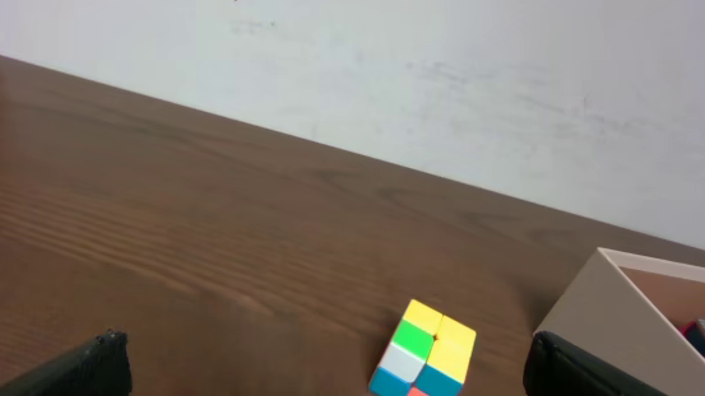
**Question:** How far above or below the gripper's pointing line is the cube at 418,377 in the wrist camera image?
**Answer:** 13.8 cm down

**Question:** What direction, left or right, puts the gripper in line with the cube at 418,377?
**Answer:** right

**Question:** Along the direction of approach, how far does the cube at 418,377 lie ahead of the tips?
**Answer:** 11.6 cm

